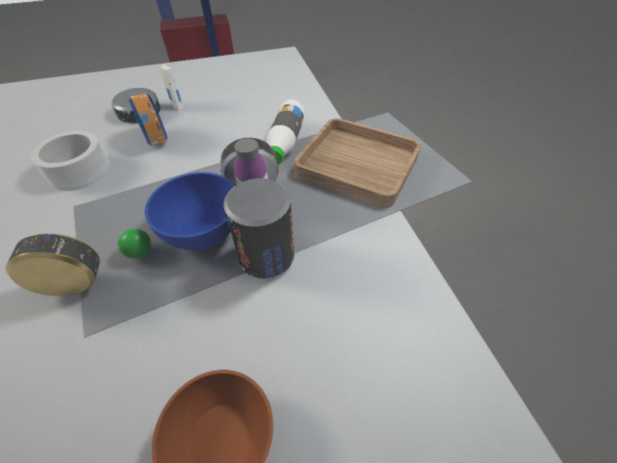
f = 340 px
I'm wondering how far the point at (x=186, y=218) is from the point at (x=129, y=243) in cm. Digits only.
8.9
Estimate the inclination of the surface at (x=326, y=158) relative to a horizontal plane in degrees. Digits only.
0
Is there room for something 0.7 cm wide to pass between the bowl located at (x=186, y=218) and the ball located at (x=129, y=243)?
Yes.
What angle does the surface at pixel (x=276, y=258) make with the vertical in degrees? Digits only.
0
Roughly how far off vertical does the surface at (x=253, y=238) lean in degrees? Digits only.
0
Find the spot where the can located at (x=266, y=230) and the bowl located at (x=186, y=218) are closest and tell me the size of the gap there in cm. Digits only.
0.9
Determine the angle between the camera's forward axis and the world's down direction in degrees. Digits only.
40
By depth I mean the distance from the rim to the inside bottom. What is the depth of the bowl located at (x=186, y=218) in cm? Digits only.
5.5
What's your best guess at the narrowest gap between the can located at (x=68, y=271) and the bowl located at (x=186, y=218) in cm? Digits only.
6.7
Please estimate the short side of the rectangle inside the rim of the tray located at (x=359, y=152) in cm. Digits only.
14.3
